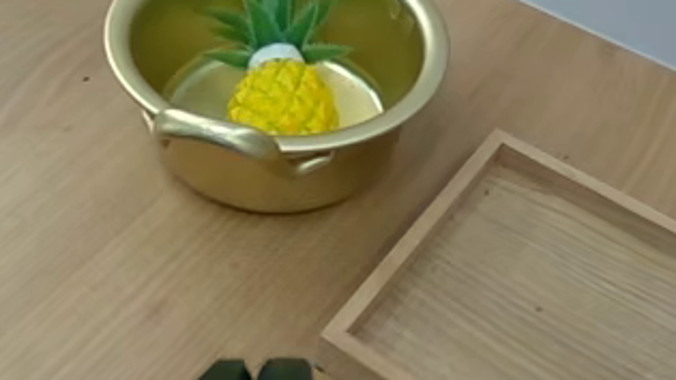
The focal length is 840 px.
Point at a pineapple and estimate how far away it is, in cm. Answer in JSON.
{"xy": [284, 97], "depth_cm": 39.1}
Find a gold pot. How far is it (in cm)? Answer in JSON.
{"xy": [159, 33], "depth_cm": 44.1}
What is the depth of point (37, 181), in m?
0.421
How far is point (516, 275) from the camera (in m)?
0.398
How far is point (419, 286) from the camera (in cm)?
38.9
